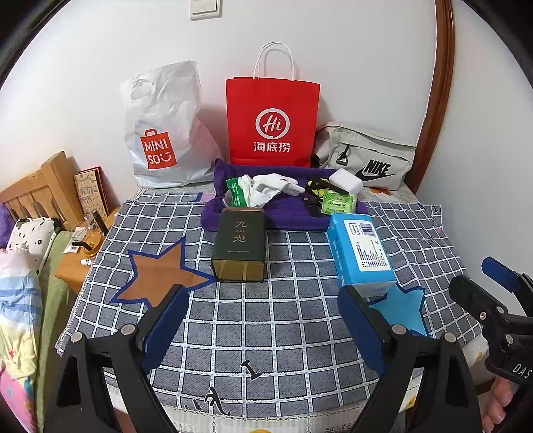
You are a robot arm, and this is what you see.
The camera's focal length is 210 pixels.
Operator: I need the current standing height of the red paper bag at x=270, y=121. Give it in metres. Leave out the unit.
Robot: 0.259
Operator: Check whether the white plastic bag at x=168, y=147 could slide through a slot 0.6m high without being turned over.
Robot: Yes.
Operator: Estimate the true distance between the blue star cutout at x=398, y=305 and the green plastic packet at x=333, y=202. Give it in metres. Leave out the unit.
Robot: 0.257
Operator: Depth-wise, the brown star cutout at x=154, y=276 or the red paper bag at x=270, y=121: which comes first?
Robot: brown star cutout
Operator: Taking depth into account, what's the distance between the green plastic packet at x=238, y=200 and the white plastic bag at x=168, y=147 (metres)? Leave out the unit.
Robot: 0.205
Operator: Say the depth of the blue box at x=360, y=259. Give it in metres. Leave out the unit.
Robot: 0.300
